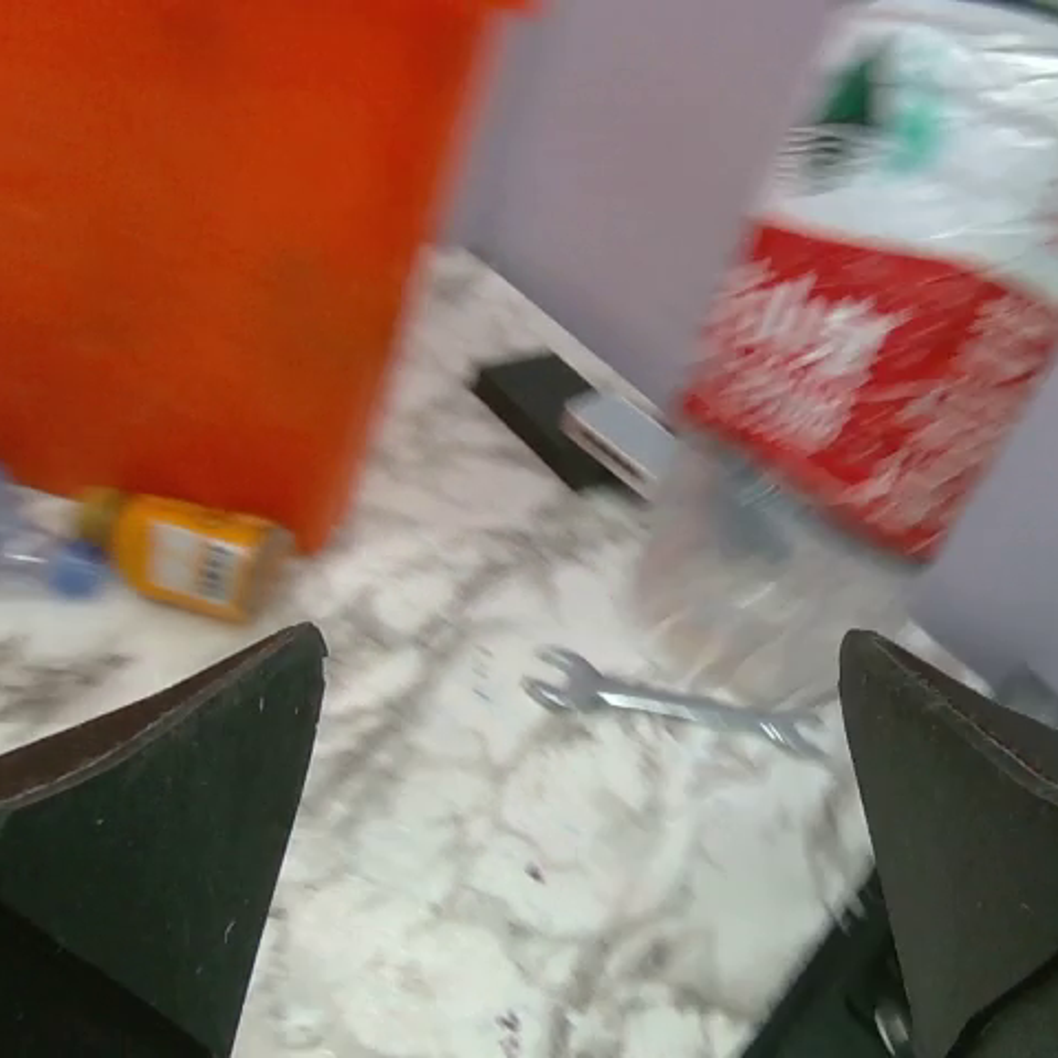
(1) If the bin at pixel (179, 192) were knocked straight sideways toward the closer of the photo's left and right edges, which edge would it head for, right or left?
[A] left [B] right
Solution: A
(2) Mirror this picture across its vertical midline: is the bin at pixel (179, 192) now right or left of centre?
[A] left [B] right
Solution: B
